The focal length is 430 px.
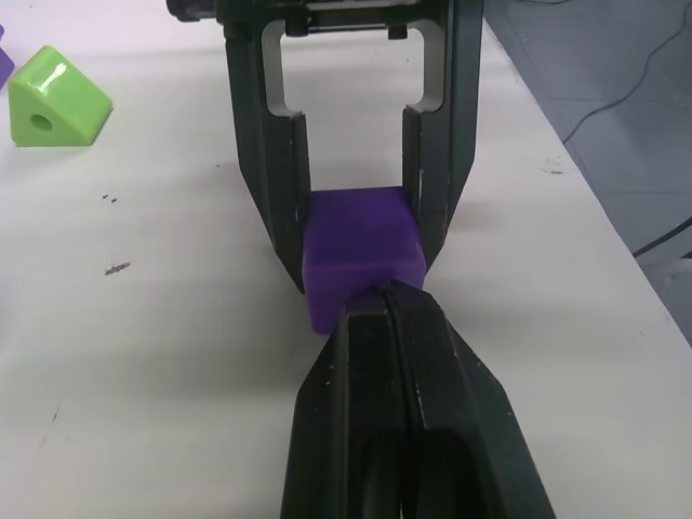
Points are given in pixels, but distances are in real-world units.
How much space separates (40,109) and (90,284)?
0.269 feet

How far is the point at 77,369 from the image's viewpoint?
115 mm

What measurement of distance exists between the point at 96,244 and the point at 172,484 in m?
0.085

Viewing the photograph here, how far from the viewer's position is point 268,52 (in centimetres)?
10.3

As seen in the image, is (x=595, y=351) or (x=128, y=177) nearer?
(x=595, y=351)

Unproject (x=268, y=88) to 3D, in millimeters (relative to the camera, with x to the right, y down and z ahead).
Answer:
(-19, -41, 102)

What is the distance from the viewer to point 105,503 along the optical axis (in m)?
0.095

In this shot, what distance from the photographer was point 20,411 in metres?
0.109

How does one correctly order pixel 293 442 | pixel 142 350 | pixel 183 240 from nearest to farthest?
pixel 293 442 < pixel 142 350 < pixel 183 240

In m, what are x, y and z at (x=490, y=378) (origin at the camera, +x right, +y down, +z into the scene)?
(0.022, 0.019, 0.066)

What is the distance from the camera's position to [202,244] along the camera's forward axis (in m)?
0.141

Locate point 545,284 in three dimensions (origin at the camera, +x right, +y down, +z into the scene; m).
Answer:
(0.060, 0.008, 0.129)

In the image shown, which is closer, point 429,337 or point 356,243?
point 429,337

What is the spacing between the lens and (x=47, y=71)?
0.541ft

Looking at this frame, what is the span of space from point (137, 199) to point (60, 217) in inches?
1.07

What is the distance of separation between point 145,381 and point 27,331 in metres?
0.043

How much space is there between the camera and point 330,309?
0.106 m

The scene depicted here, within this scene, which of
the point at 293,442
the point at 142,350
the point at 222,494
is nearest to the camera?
the point at 293,442

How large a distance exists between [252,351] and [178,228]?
5.7cm

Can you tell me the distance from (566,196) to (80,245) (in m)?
0.171

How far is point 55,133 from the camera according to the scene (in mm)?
171

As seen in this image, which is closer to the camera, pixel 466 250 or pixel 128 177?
pixel 466 250

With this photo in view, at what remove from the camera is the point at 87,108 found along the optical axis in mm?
177
